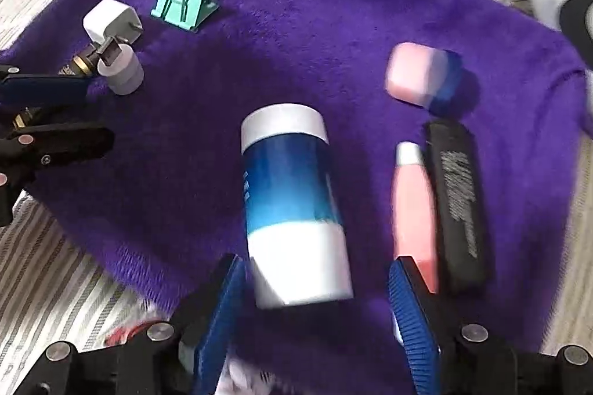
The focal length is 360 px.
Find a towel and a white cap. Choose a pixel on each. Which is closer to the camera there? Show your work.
Towel: pixel (308, 23), depth ≈ 20.2 cm
White cap: pixel (282, 117), depth ≈ 13.5 cm
Depths: 13.5 < 20.2
Answer: white cap
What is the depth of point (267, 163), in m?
0.13
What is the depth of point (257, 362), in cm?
10.4
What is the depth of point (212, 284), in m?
0.09
